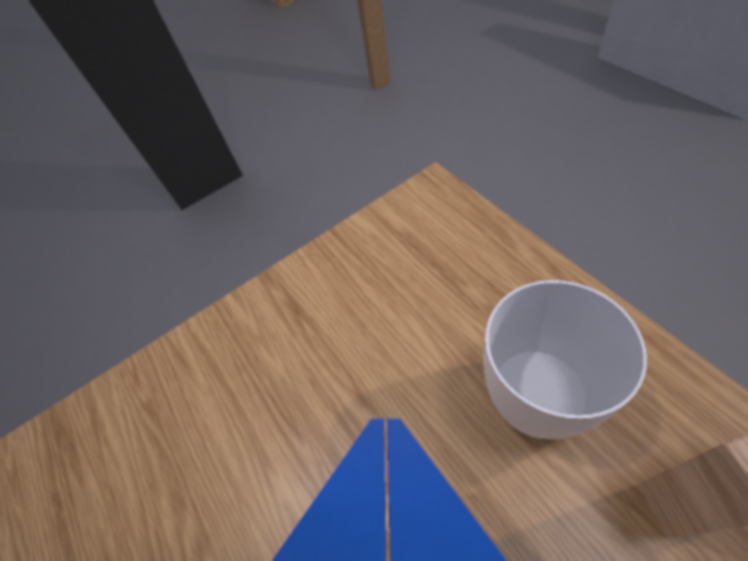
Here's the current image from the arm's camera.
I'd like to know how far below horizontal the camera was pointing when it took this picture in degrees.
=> 55 deg
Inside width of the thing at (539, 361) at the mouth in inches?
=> 3 inches
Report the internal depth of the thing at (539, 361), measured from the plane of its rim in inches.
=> 3 inches
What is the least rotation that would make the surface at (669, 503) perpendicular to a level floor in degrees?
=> 0 deg
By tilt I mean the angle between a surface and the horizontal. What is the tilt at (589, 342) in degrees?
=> 82 deg
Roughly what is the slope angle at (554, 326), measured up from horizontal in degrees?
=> 82 deg
